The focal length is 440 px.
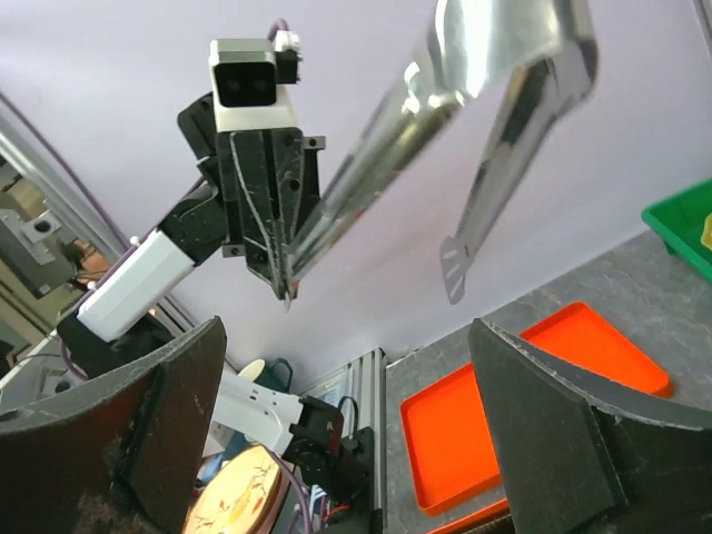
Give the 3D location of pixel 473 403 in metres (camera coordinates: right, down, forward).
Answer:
(0.170, 0.193, 0.619)

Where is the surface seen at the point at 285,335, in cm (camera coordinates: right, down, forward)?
(-14.3, 14.0, 90.5)

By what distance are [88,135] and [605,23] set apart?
0.846 metres

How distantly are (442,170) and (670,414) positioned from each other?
70.2 centimetres

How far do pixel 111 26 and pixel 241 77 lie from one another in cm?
54.2

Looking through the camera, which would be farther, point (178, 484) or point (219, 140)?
point (219, 140)

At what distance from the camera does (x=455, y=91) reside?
72mm

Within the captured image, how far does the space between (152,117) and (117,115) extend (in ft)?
0.201

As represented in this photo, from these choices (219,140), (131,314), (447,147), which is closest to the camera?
(219,140)

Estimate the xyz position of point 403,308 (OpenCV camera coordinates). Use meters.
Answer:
(0.097, 0.080, 0.860)

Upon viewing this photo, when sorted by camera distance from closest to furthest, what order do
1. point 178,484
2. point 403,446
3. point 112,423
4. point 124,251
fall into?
point 112,423, point 178,484, point 403,446, point 124,251

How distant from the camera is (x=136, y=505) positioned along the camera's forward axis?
0.091m

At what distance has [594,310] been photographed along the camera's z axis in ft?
2.037

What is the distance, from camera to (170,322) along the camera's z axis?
32.82 inches

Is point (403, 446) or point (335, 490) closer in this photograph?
point (335, 490)

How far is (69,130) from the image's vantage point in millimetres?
743

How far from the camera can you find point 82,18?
0.665 m

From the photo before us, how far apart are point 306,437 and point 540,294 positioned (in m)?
0.445

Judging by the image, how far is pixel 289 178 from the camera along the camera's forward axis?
30.1 cm

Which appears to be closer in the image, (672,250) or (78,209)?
(672,250)

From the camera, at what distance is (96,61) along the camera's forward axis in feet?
2.268

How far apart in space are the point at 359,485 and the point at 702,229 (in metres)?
0.603

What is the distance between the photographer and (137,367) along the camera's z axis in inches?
4.06
